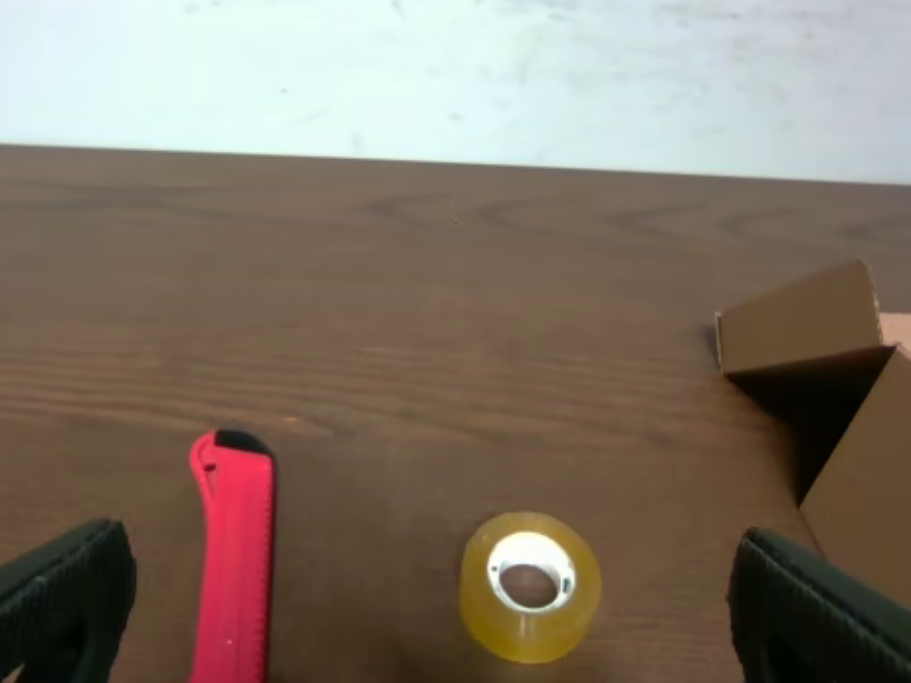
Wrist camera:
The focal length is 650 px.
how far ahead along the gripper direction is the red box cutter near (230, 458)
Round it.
Still 16 centimeters.
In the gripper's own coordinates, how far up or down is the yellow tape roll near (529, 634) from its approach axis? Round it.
It's 13 centimeters down.
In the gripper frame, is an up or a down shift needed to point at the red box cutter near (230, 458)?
It's down.
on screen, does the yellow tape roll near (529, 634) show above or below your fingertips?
The yellow tape roll near (529, 634) appears below the fingertips in the shot.
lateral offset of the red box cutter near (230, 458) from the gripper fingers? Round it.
I'd say 9 centimeters to the left.
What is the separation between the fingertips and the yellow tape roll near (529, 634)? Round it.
Estimated at 16 centimeters.
